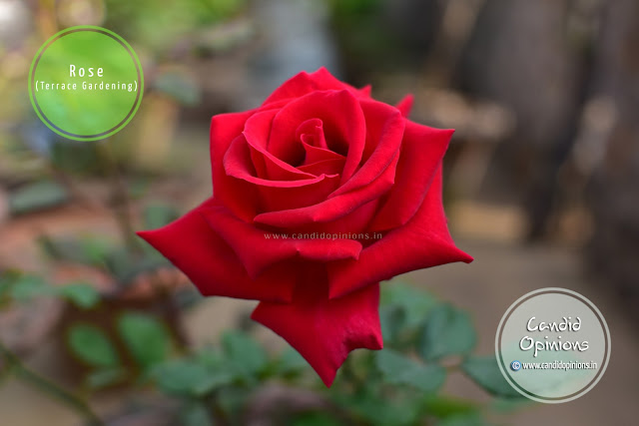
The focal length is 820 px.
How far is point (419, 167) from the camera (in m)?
0.244
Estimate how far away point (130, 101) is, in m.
0.349
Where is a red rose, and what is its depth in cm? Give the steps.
Pixel: (316, 213)
Edge pixels: (253, 317), (405, 99)
Apparent size = sqrt((405 - 253)^2 + (317 - 99)^2) = 266 px
True size: about 7.9 cm
Depth = focal length * true size / apparent size = 820 * 7.9 / 266 = 24.4 cm
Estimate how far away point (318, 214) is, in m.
0.228
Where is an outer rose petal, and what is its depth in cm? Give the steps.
Pixel: (216, 260)
Edge pixels: (138, 232), (290, 300)
Apparent size = sqrt((290 - 138)^2 + (300 - 232)^2) = 167 px
True size: about 5.1 cm
Depth = focal length * true size / apparent size = 820 * 5.1 / 167 = 25.0 cm
